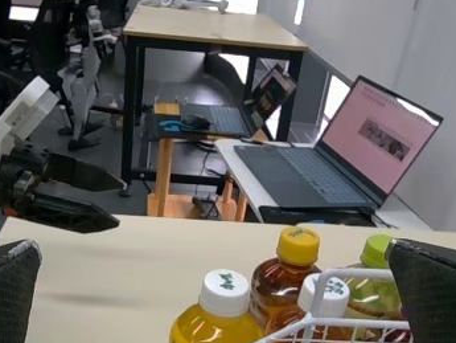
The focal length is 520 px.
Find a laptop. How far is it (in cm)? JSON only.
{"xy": [380, 131], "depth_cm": 111.7}
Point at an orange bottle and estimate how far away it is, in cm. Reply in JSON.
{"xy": [276, 278], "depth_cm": 38.6}
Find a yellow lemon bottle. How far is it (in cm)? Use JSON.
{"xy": [216, 327], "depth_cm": 32.3}
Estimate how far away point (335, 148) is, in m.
1.221
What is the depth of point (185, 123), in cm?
158.6
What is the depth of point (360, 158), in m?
1.139
